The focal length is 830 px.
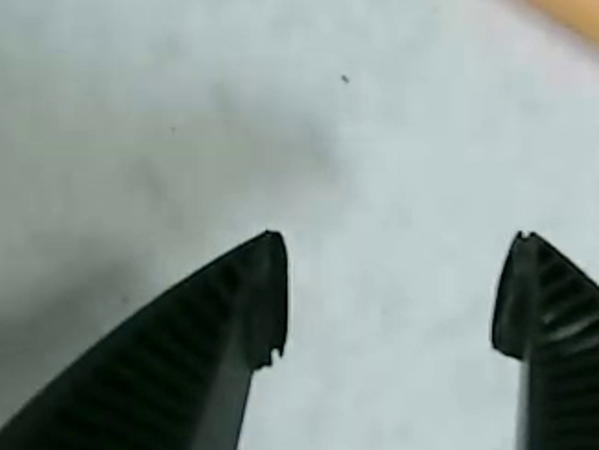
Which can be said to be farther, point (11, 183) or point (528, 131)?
point (528, 131)

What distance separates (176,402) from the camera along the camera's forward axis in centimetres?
10.1

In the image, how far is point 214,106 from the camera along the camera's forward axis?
0.151 m

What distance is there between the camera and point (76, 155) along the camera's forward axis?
0.137m

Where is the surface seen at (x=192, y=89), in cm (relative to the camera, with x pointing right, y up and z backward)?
(-1.9, 2.4, -14.9)

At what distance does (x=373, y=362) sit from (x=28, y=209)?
0.073 meters

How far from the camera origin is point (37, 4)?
0.134 m

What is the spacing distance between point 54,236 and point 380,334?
0.224 ft

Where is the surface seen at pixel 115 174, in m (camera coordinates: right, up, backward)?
(-0.031, 0.009, -0.141)

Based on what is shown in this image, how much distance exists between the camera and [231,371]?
0.367 ft

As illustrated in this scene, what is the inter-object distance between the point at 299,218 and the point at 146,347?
0.059m

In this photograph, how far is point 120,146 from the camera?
141 mm

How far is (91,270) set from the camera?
5.42 inches

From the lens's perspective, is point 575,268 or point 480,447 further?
point 480,447

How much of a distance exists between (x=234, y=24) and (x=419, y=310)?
0.229 feet

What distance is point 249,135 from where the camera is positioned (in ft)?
0.509

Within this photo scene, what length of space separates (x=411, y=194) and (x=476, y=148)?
22 mm

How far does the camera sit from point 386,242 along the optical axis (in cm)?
17.1

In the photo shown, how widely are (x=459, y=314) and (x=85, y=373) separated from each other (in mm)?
99

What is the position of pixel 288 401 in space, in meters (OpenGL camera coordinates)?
(-0.002, -0.033, -0.158)
